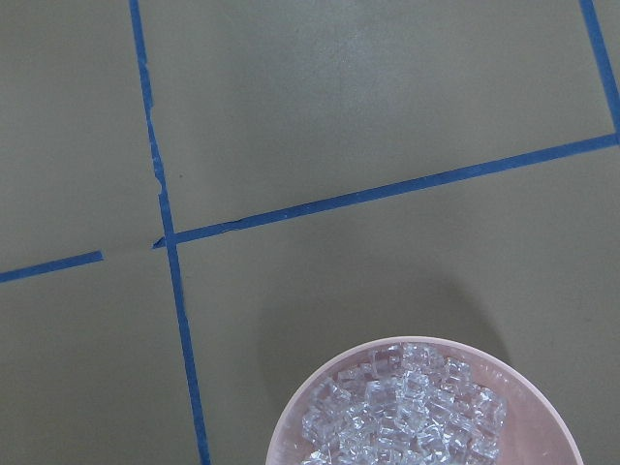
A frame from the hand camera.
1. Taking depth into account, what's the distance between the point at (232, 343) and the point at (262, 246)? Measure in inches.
~3.7 in
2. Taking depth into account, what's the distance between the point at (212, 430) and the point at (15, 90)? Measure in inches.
~15.8 in
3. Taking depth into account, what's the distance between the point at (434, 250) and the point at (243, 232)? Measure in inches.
~6.8 in
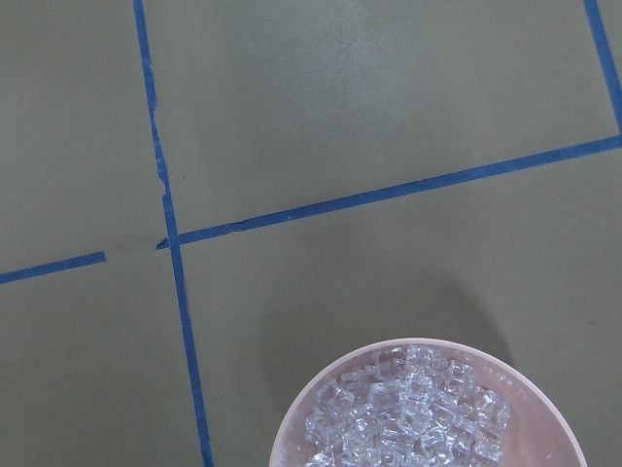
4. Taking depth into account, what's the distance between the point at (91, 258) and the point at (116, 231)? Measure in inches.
~1.4 in
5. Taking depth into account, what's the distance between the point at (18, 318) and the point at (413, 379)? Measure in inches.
~15.3 in
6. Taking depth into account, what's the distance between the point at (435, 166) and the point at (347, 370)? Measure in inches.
~7.5 in
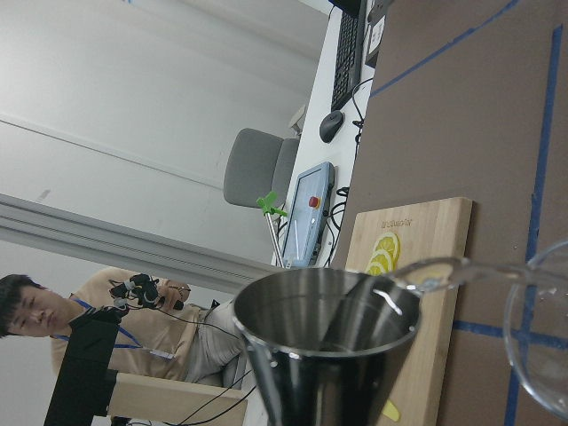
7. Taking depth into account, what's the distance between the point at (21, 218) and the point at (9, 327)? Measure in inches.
~39.1 in
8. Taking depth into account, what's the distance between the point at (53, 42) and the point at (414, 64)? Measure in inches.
~98.9 in
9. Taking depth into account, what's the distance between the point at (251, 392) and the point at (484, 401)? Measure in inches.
~39.5 in
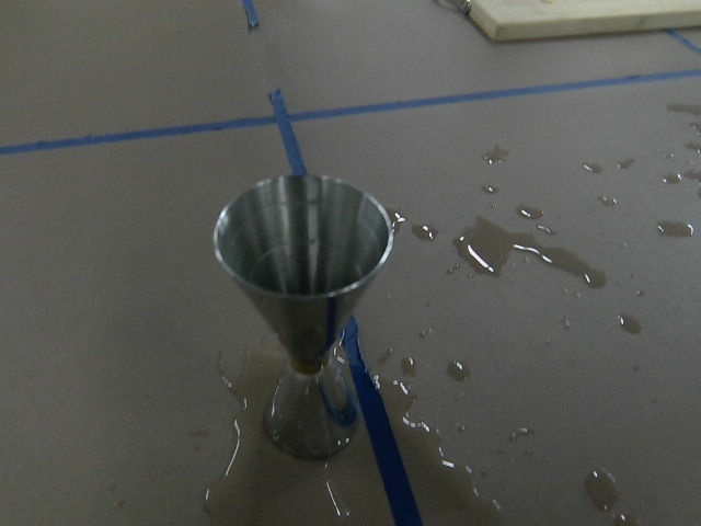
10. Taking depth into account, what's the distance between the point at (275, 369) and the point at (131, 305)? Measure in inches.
~3.3 in
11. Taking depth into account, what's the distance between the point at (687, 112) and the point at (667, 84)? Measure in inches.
~1.7 in
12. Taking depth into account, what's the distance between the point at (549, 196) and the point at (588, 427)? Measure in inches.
~6.2 in
